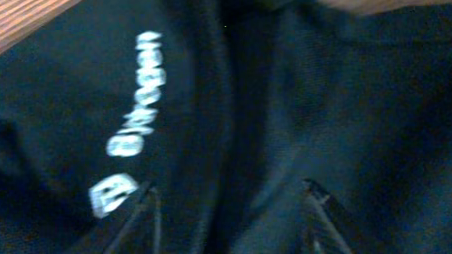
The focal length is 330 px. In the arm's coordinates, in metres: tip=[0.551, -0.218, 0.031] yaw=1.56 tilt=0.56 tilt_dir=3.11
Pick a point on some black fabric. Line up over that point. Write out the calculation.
Black fabric: pixel (385, 105)
Where the gripper would land: (228, 178)
Error right in the image: about 0.066 m
Error up in the image: about 0.029 m
Image right, in the arm's axes = (cos(yaw), sin(yaw)) = (cos(1.56), sin(1.56)) = (0.011, 1.000)
Image up, in the arm's axes = (-sin(yaw), cos(yaw)) = (-1.000, 0.011)
Move = error right * image right + error up * image up = 0.066 * (0.011, 1.000) + 0.029 * (-1.000, 0.011) = (-0.028, 0.066) m
Target = tip + move = (0.551, -0.218) + (-0.028, 0.066) = (0.523, -0.152) m
Distance to move = sqrt((-0.028)^2 + 0.066^2) = 0.072 m
Already lined up (within 0.02 m)? 0.072 >= 0.02, so no
